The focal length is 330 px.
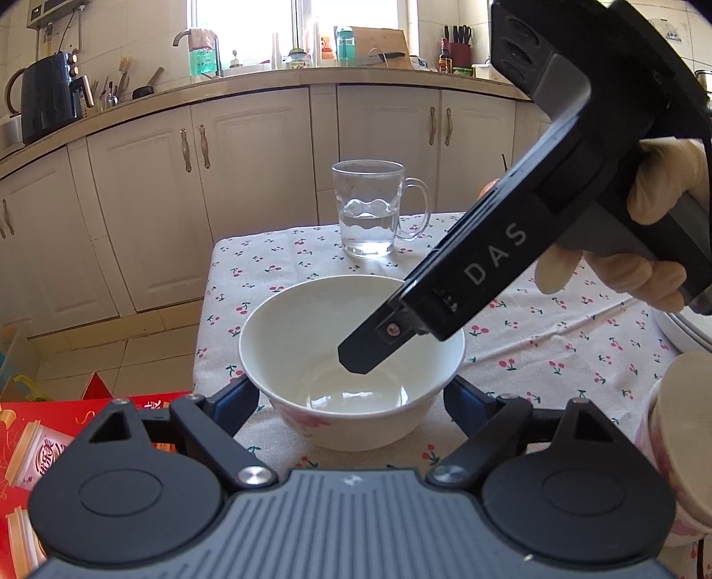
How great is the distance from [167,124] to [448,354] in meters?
1.035

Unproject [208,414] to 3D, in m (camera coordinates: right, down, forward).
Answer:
(-0.048, 0.039, 0.099)

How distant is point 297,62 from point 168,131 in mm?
669

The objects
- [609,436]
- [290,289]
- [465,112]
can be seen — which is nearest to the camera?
[609,436]

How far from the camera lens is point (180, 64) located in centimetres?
101.2

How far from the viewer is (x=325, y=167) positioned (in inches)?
40.32

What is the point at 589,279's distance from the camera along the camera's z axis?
1.066 feet

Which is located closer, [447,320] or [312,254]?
[447,320]

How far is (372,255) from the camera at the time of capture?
366 mm

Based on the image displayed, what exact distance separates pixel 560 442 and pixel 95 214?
1.228m

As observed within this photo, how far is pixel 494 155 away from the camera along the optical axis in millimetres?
1165

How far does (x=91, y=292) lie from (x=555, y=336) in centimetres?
135.0

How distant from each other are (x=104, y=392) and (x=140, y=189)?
2.207ft

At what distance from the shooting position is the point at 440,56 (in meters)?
1.254

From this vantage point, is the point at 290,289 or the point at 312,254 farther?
the point at 312,254

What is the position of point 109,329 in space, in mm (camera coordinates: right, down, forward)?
(-961, 120, 1049)

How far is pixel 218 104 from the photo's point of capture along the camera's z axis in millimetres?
808

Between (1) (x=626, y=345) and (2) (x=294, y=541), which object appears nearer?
(2) (x=294, y=541)

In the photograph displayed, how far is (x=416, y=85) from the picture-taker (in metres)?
0.940

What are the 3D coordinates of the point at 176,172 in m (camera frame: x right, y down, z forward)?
(-0.548, -0.394, 0.876)

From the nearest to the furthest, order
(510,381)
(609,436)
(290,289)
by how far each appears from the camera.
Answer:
(609,436)
(290,289)
(510,381)

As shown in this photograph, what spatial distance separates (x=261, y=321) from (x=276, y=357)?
0.020 metres

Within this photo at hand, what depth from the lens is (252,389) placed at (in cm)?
13.4
